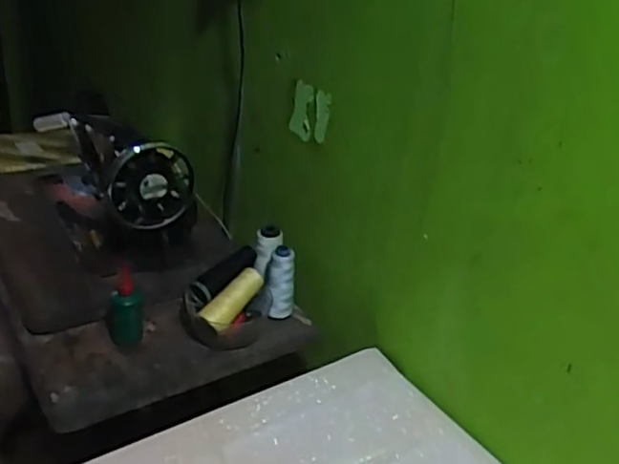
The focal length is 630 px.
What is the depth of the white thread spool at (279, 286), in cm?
95.0
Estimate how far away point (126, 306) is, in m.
0.846
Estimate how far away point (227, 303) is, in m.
0.890
